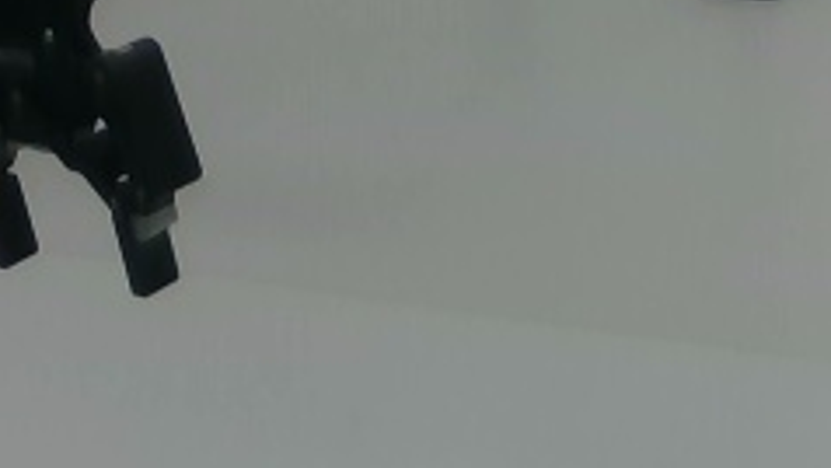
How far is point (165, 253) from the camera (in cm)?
85.5
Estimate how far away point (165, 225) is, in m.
0.850
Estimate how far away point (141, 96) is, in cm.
81.3
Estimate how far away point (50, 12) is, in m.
0.814
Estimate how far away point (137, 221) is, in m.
0.843
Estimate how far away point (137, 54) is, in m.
0.811
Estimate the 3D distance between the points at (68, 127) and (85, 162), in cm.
1.6
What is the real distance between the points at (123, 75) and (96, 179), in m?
0.052
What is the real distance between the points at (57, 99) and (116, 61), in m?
0.040
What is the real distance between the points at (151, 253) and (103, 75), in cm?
7.9
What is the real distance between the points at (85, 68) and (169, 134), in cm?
4.1
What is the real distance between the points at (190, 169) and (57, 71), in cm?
6.3
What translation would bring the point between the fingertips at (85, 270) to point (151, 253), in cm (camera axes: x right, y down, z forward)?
3.5, -0.4, -4.8
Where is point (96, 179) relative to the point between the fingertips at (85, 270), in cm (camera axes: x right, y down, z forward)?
1.4, -3.2, -5.7
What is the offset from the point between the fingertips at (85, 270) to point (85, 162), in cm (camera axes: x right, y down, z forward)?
1.1, -3.8, -6.3
